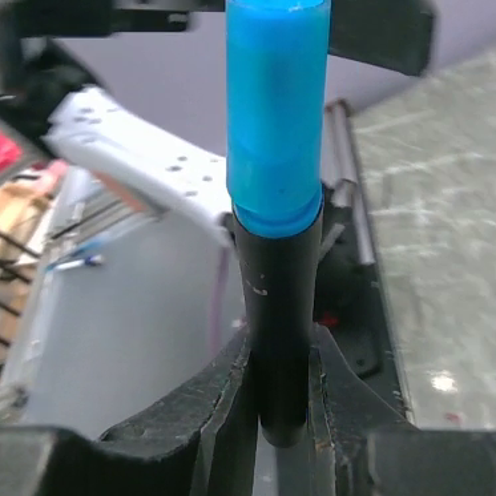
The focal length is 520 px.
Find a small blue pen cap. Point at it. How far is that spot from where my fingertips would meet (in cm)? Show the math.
Where the fingertips would meet: at (283, 336), depth ≈ 14.9 cm
Small blue pen cap: at (279, 17), depth ≈ 6.6 cm
Forward = object depth - fingertip depth = 6.6 - 14.9 = -8.3 cm
Right of the fingertips ≈ 0.2 cm
Down from the fingertips ≈ -5.0 cm
Distance = sqrt(forward^2 + right^2 + down^2) = sqrt((-8.3)^2 + 0.2^2 + (-5.0)^2) = 9.7 cm
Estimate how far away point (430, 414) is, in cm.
40.6
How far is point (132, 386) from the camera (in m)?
0.601
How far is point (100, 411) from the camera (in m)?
0.606
